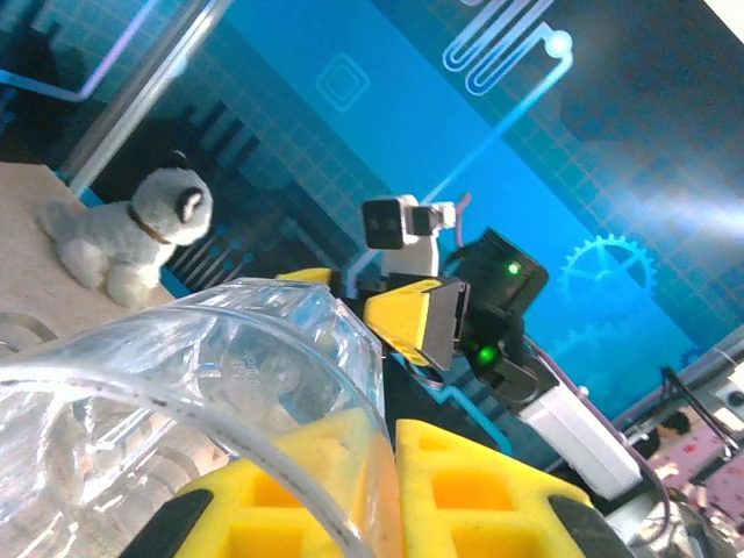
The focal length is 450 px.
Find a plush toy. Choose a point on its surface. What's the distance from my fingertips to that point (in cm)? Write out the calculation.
Where the fingertips would meet: at (378, 444), depth ≈ 9.3 cm
Plush toy: at (117, 244), depth ≈ 64.7 cm
Ahead = object depth - fingertip depth = 64.7 - 9.3 = 55.4 cm
Right of the fingertips ≈ -36.7 cm
Down from the fingertips ≈ -8.3 cm
Distance = √(ahead² + right² + down²) = √(55.4² + (-36.7)² + (-8.3)²) = 67.0 cm
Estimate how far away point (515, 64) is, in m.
0.719
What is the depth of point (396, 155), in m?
0.775
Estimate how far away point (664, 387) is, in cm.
71.2
